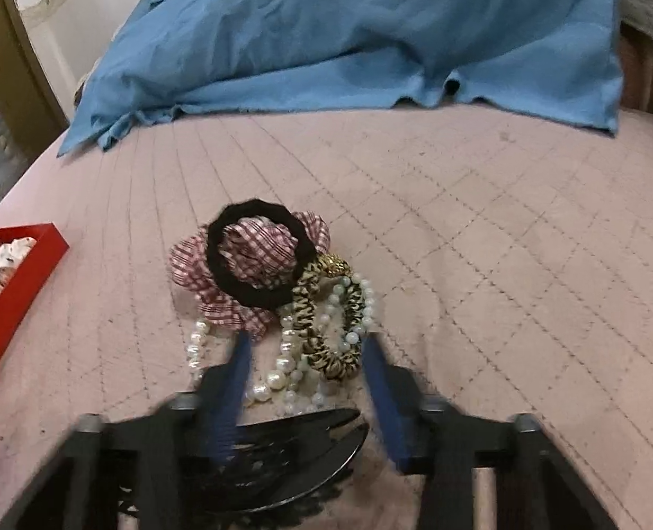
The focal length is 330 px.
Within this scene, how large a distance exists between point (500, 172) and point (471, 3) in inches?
9.62

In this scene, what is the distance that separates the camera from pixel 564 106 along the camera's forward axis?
10.78 inches

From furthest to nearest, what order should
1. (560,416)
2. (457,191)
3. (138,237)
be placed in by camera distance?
(138,237)
(457,191)
(560,416)

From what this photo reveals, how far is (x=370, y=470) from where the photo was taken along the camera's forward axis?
118 millimetres

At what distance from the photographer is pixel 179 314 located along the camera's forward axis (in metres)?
0.19

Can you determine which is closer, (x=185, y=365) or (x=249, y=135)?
(x=185, y=365)

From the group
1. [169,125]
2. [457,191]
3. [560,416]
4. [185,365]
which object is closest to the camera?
[560,416]

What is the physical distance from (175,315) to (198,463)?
0.15 m

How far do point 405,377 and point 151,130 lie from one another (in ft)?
1.81

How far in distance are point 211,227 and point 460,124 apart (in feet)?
0.87

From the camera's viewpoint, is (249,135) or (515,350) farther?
(249,135)

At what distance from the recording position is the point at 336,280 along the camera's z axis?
6.67 inches

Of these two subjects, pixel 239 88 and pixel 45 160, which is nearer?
pixel 239 88

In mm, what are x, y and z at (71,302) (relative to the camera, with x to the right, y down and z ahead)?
(-219, 35, 216)

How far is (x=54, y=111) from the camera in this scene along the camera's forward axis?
2.775 ft

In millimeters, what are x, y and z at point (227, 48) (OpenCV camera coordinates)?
(-140, -315, 380)

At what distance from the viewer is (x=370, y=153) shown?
0.27 meters

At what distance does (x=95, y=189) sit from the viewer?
1.156 ft

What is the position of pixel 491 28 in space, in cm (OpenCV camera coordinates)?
(21.3, -29.1, 28.6)

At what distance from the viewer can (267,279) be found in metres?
0.16

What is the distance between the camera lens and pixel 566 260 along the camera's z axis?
0.532 feet

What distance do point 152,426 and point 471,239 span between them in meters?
0.19

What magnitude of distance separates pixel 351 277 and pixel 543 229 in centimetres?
13.6
